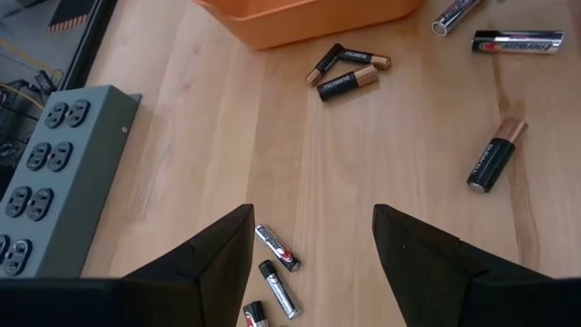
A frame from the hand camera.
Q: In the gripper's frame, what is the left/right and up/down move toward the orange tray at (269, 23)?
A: left by 3.1 centimetres; up by 8.5 centimetres
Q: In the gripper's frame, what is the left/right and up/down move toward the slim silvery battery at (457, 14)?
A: right by 11.2 centimetres; up by 8.8 centimetres
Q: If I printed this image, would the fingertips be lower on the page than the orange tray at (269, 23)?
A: yes
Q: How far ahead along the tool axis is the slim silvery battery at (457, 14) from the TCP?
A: about 14.8 centimetres
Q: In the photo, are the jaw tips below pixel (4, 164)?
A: yes
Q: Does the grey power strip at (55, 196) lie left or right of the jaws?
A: left
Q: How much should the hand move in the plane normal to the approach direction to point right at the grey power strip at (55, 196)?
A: left by 24.4 centimetres; down by 7.0 centimetres
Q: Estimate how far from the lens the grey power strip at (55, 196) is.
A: about 28.6 centimetres
